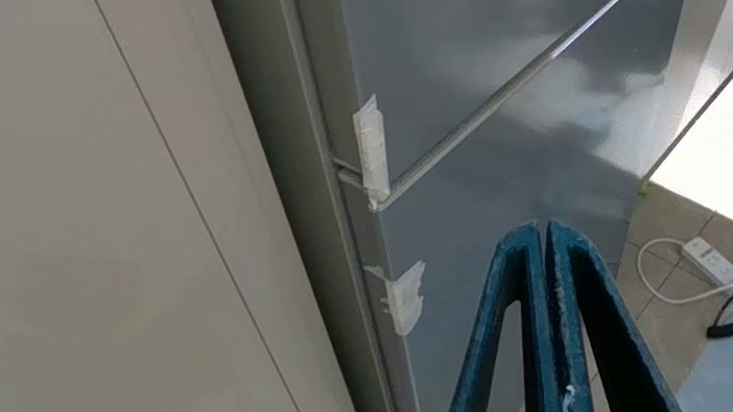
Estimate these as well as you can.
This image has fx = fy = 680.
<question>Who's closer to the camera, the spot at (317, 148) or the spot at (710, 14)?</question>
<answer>the spot at (317, 148)</answer>
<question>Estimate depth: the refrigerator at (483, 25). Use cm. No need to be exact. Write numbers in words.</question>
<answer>fifty-two centimetres</answer>
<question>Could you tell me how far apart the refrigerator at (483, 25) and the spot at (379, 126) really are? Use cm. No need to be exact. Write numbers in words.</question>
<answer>twelve centimetres</answer>
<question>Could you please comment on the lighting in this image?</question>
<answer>The pale panel on the left is softly lit, while the right side has a very bright, washed-out area and the glossy grey surface shows reflections.</answer>
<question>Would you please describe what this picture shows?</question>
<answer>A blue two-fingered gripper is in front of a glossy grey appliance that looks like a refrigerator, with pieces of whitish tape on its edge, a pale panel to the left, and a tiled floor with a white cable to the right.</answer>
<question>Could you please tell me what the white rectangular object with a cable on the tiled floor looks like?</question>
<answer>It looks like a white power strip with a white cord.</answer>
